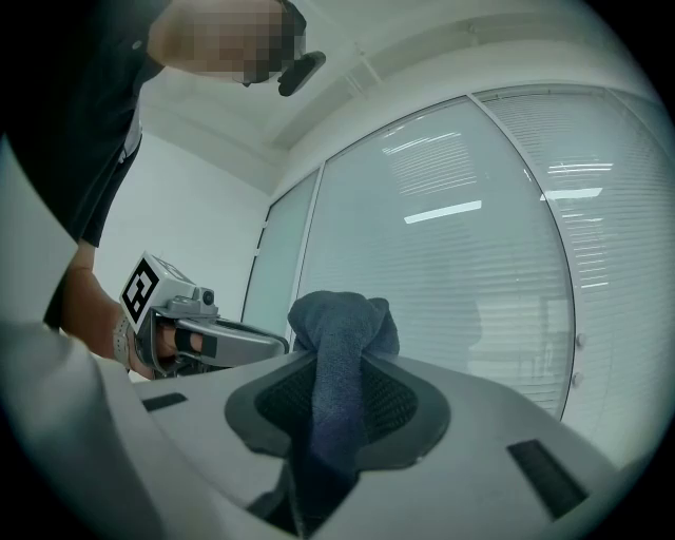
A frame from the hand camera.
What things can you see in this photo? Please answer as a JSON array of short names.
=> ["person", "gripper", "cloth", "hand-held device with a black-and-white marker cube", "glass partition", "blinds", "white wall", "ceiling"]
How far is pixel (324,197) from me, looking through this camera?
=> 96.6 cm.
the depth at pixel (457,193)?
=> 43.8 cm.
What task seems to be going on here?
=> Someone appears to be handling a cloth with hand-held grippers.
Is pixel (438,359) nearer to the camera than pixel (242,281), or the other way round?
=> Pixel (438,359).
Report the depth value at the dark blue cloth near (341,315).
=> 10.2 cm.
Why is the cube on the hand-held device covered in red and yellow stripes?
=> It isn't striped in red and yellow; the cube is white with a black-and-white square marker pattern.
